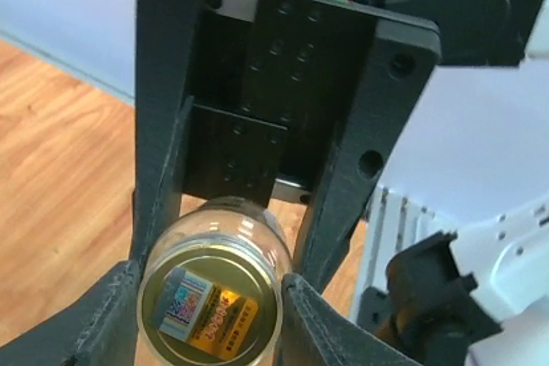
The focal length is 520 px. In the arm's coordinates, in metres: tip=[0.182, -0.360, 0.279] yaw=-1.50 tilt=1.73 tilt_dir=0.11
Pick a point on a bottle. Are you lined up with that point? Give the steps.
Bottle: at (208, 304)
Going straight down, the gripper lands at: (212, 281)
Gap right in the picture ≈ -0.001 m
Gap up in the picture ≈ -0.012 m
Picture right, in the arm's axes = (cos(yaw), sin(yaw)) = (cos(-1.50), sin(-1.50)) = (0.071, -0.997)
Picture up, in the arm's axes = (-sin(yaw), cos(yaw)) = (0.997, 0.071)
Move = gap right · picture right + gap up · picture up = -0.001 · (0.071, -0.997) + (-0.012) · (0.997, 0.071) = (-0.012, 0.000) m
New position = tip + move = (0.182, -0.360) + (-0.012, 0.000) = (0.170, -0.360) m
Length of the move = √((-0.012)² + 0.000²) = 0.012 m
Lined up (within 0.02 m)? 0.012 < 0.02, so yes
